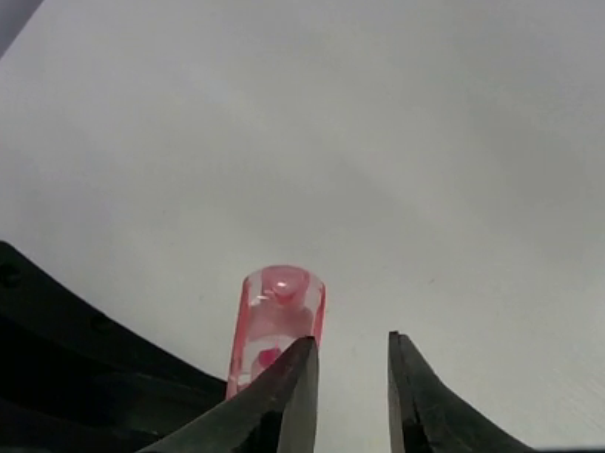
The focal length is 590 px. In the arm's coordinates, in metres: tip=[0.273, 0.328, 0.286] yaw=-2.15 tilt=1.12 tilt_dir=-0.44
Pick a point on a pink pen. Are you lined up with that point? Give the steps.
Pink pen: at (283, 298)
Where the gripper would land if lowered straight down: (474, 386)
Gap right in the image ~ -0.013 m
Gap up in the image ~ 0.011 m
Image right, in the arm's axes = (cos(yaw), sin(yaw)) = (cos(-2.15), sin(-2.15)) = (-0.547, -0.837)
Image up, in the arm's axes = (-sin(yaw), cos(yaw)) = (0.837, -0.547)
Move = gap right * image right + gap up * image up = -0.013 * (-0.547, -0.837) + 0.011 * (0.837, -0.547) = (0.016, 0.005) m
Target = tip + move = (0.273, 0.328) + (0.016, 0.005) = (0.289, 0.333) m
Distance to move = sqrt(0.016**2 + 0.005**2) = 0.017 m
Lined up (within 0.02 m)? 0.017 < 0.02, so yes
